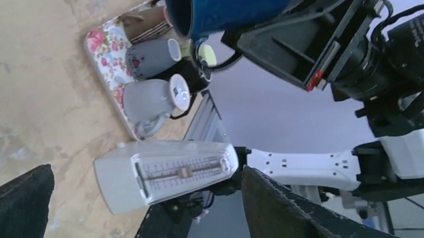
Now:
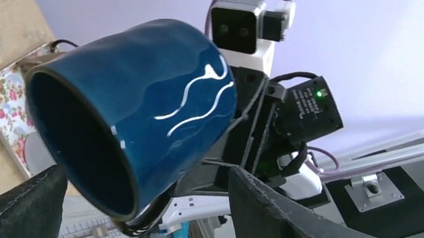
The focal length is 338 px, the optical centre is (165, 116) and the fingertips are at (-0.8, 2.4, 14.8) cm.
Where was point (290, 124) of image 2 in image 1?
[405, 56]
